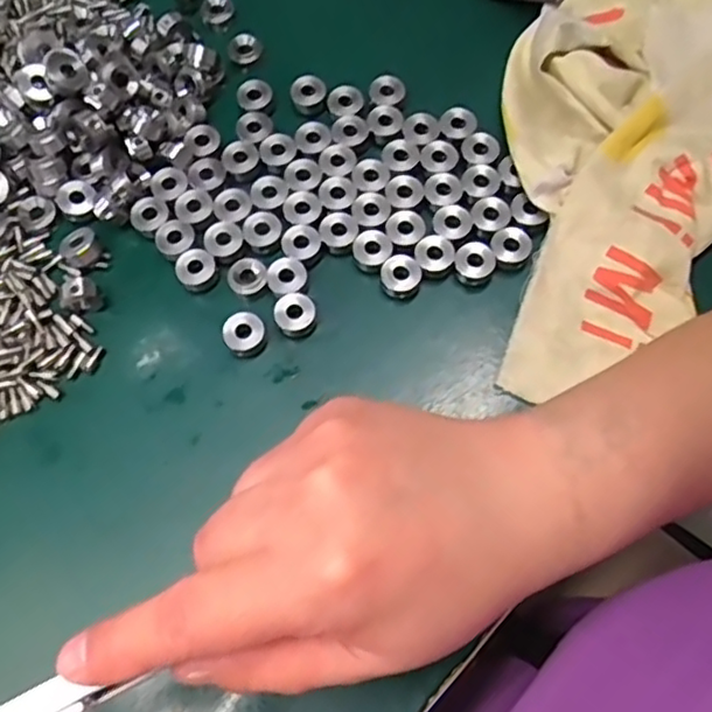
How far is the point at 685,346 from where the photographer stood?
0.897ft

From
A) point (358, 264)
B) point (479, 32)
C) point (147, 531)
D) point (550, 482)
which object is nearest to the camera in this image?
point (550, 482)

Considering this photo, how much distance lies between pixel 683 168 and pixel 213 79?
0.832 ft

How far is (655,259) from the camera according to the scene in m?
0.33

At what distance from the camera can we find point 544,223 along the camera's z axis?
34.2cm

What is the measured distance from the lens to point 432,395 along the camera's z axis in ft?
1.08

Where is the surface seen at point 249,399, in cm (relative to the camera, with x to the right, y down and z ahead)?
(-5.1, 2.1, 33.1)

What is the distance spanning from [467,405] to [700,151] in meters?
0.17

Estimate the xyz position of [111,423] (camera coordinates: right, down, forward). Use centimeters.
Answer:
(-11.6, 3.2, 33.0)

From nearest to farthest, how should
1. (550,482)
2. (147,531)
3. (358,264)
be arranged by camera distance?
(550,482) < (147,531) < (358,264)

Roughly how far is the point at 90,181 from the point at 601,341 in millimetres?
271

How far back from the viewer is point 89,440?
328 mm

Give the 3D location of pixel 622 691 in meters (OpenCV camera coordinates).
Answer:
(0.095, 0.119, 0.248)

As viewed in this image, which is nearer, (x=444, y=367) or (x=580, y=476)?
(x=580, y=476)

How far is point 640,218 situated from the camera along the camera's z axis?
332mm

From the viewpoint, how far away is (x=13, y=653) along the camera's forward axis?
294 millimetres

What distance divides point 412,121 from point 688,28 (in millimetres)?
161

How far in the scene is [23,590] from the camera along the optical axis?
1.000 feet

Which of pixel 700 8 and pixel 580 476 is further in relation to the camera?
pixel 700 8

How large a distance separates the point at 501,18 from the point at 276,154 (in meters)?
0.17

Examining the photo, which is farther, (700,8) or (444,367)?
(700,8)

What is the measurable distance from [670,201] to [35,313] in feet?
1.03

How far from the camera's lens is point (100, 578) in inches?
12.13
